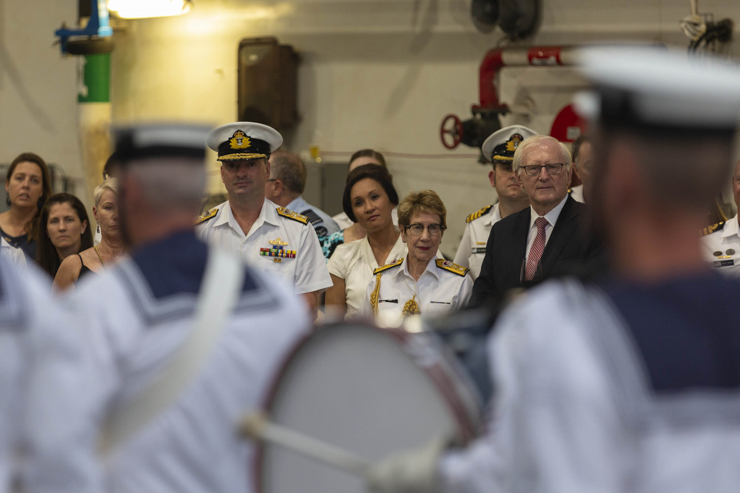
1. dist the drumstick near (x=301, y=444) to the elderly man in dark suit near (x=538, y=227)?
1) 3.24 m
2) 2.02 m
2
